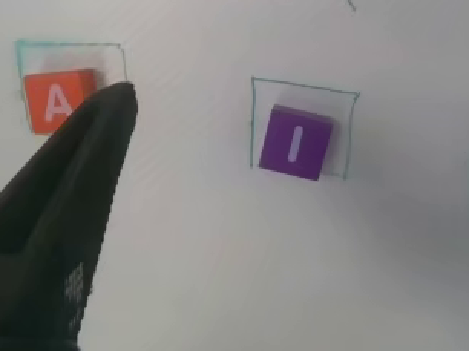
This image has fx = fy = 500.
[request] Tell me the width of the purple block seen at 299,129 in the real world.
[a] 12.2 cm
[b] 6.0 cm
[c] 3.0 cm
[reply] c
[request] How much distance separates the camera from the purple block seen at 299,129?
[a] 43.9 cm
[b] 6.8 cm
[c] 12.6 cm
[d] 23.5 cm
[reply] d
